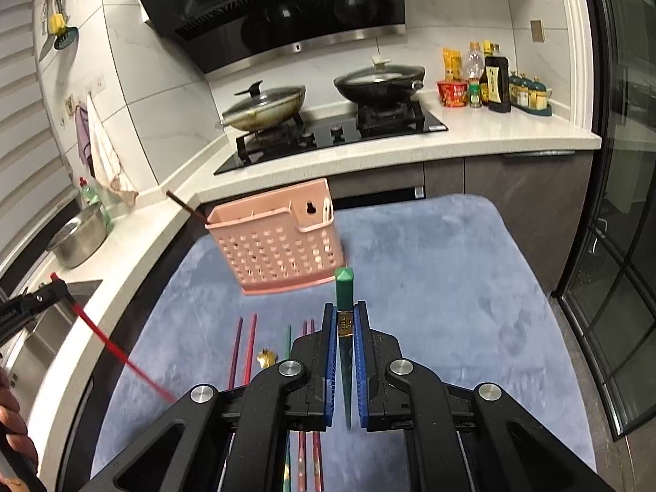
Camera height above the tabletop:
12 inches
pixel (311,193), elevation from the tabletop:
5 inches
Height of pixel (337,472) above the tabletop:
0 inches
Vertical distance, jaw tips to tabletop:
8 inches
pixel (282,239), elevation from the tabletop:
4 inches
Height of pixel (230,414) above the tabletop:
10 inches
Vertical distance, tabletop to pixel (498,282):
0 inches
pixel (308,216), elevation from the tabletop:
4 inches
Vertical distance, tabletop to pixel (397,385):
10 inches
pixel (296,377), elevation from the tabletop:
10 inches
